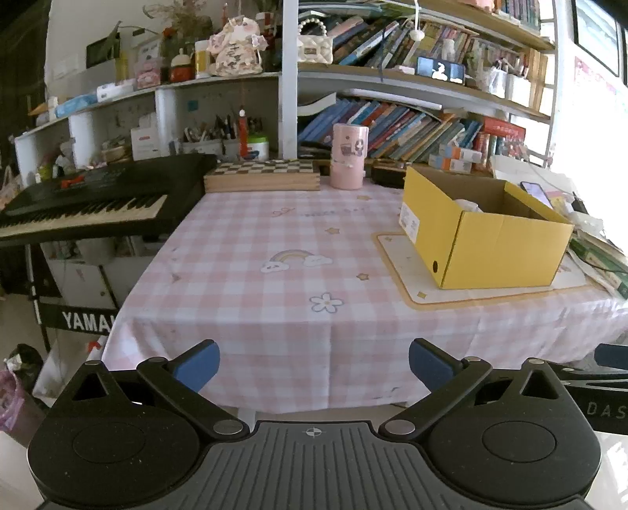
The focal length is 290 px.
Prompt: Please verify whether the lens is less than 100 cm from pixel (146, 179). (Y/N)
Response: Y.

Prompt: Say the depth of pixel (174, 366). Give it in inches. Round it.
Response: About 4 in.

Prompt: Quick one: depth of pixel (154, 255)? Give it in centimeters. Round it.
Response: About 102 cm.

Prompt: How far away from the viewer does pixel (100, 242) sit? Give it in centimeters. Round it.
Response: About 93 cm.

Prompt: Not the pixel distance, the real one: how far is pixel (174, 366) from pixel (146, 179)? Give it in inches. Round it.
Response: About 30 in.

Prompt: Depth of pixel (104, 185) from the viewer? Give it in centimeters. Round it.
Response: About 67 cm.

